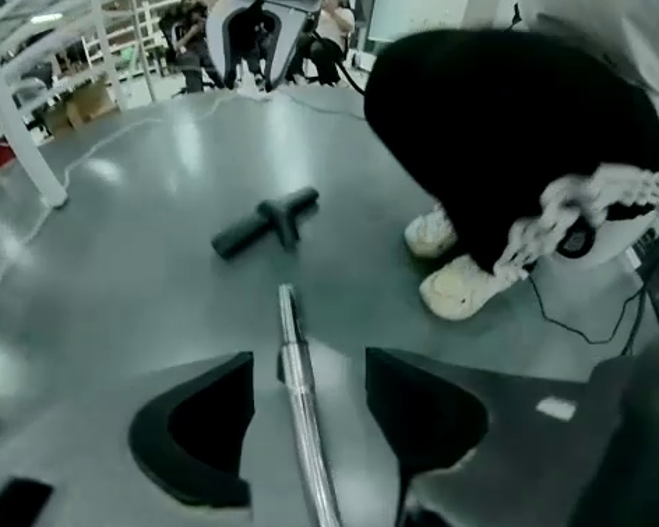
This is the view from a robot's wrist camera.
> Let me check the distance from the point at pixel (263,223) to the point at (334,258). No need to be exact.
153 mm
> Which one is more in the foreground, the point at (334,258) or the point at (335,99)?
The point at (334,258)
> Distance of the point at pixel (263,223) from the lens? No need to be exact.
386 mm
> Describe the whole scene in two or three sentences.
A smooth grey surface fills most of the view, with a dark T-shaped object near the middle and a shiny metal rod in front of it, between two dark gripper jaws. On the right are a large black shape, pale shoe-like objects and a white chain-like strip. People and white metal framework are visible in the background.
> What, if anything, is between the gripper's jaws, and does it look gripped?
A shiny metal rod; the jaws look open around it
